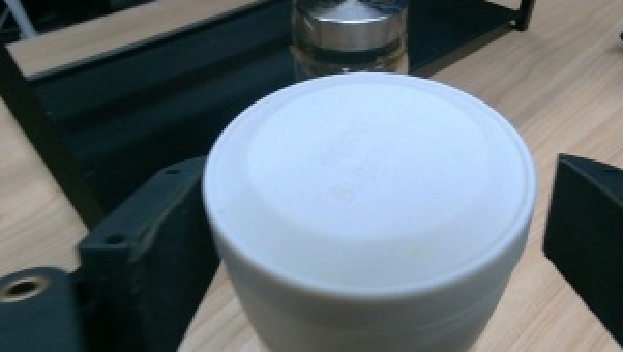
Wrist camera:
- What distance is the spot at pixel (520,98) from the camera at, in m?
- It's roughly 0.311 m from the lens.
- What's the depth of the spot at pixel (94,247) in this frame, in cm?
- Around 7.0 cm.
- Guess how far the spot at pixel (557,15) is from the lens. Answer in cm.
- The spot at pixel (557,15) sits about 41.6 cm away.
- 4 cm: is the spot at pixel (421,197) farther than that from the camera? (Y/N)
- Y
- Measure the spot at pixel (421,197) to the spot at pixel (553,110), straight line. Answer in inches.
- Approximately 10.5 in.
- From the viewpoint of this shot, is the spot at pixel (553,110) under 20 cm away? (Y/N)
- N
